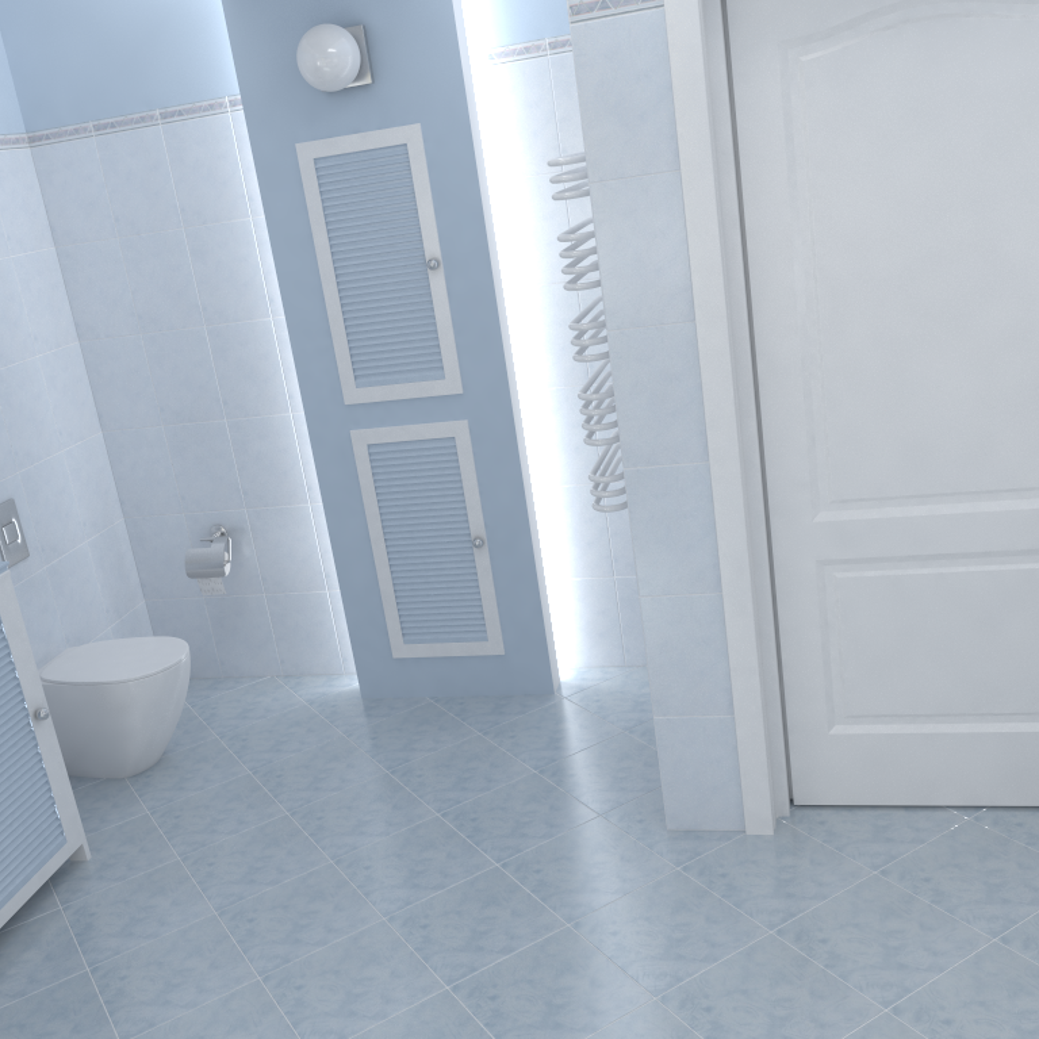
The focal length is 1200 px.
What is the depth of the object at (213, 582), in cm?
433.5
